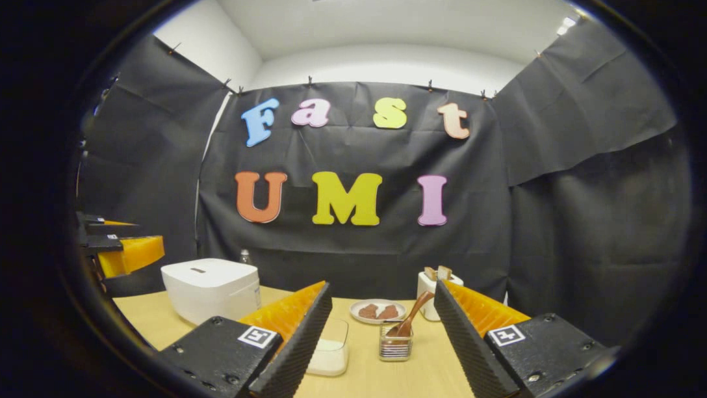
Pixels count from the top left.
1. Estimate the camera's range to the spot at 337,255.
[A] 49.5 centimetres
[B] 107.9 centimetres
B
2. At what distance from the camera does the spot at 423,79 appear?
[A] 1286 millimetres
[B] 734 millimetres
A
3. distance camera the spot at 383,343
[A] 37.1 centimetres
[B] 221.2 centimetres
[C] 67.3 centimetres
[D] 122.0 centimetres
A
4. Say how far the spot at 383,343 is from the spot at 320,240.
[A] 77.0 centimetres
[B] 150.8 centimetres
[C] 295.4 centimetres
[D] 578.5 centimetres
A
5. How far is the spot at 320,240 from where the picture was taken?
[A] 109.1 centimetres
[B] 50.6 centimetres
A
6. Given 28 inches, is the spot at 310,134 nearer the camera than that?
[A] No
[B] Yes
A
